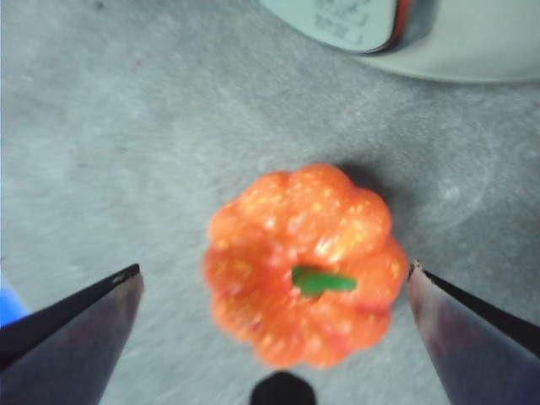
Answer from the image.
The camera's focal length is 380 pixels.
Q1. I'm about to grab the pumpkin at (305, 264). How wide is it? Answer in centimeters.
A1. Just about 7.7 centimeters.

